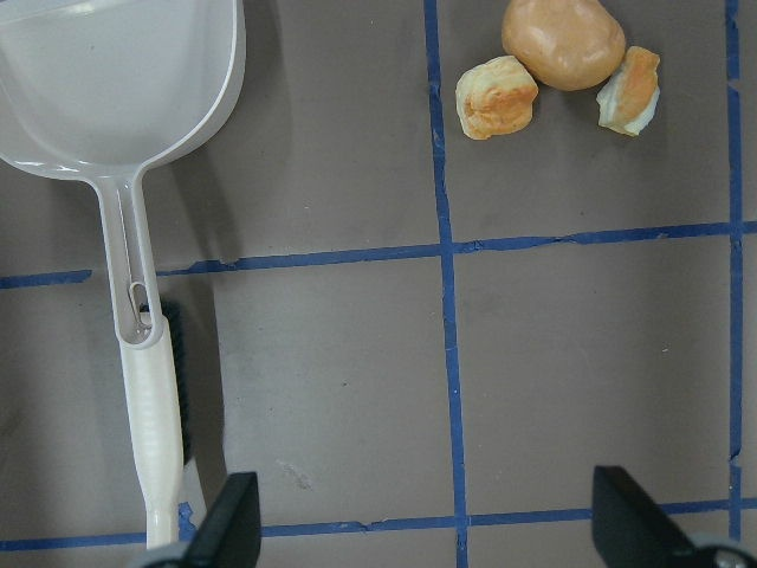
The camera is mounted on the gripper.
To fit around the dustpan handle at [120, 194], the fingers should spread 3 cm.
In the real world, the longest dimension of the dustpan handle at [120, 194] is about 13 cm.
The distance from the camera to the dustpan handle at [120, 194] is 40 cm.
